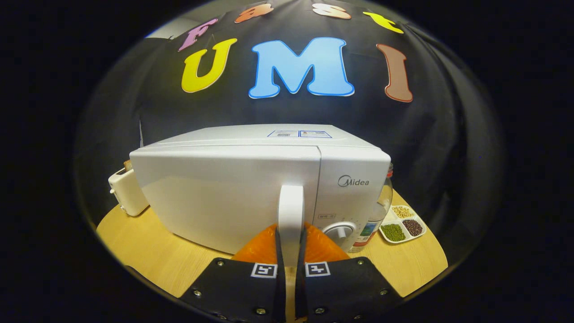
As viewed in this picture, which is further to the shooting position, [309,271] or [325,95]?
[325,95]

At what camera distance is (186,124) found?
524 mm

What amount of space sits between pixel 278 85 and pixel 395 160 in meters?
0.519

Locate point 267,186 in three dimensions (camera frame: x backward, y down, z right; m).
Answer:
(-0.130, 0.020, -0.021)

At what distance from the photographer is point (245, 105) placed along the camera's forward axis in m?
0.468

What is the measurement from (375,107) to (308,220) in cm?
46.1

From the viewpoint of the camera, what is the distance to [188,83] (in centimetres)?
44.5

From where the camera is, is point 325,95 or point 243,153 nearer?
point 243,153

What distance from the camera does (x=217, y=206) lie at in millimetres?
147

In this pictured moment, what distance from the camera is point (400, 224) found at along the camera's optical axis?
26.7 cm

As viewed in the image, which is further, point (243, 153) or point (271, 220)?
point (271, 220)

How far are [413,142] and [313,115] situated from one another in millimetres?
400

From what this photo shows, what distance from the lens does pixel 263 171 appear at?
4.86 inches

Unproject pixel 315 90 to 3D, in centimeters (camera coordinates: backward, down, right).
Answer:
(-40.6, -28.3, 7.9)

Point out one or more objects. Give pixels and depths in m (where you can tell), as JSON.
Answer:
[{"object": "microwave", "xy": [269, 180], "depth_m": 0.127}, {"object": "dial", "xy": [340, 231], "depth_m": 0.150}, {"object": "counter", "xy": [147, 251]}]

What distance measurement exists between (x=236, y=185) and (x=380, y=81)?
546mm

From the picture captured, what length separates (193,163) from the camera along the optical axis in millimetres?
124

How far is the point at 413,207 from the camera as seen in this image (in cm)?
46.9
